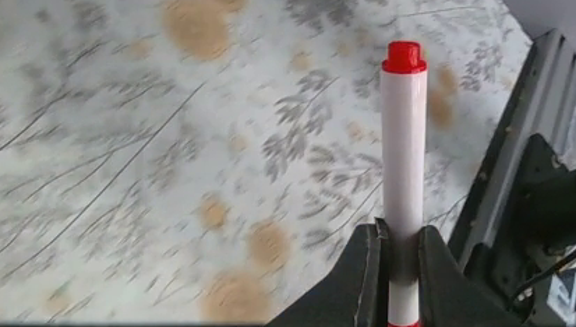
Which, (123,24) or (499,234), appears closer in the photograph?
(123,24)

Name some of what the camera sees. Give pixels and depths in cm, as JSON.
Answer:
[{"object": "marker", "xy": [403, 143], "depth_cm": 12.8}]

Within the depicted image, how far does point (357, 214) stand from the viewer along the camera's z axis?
409 mm

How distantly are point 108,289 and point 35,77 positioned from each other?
0.358 ft

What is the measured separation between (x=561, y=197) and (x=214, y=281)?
0.304 meters

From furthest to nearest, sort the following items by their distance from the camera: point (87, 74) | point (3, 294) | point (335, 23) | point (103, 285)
point (335, 23) > point (87, 74) > point (103, 285) > point (3, 294)

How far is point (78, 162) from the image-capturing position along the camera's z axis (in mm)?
317

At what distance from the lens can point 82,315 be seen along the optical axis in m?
0.293

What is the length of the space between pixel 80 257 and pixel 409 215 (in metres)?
0.210

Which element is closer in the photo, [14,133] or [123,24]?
[14,133]

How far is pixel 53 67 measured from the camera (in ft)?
1.074

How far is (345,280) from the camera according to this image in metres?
0.104

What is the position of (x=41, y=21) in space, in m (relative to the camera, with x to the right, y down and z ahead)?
(-0.122, -0.072, 0.333)

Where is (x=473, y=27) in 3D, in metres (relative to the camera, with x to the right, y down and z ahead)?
(0.190, -0.140, 0.591)

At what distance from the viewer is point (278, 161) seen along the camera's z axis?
387mm

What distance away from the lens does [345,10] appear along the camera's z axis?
47.8cm

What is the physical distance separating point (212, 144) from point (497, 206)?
0.259 metres

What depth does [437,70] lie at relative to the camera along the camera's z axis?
0.525 m
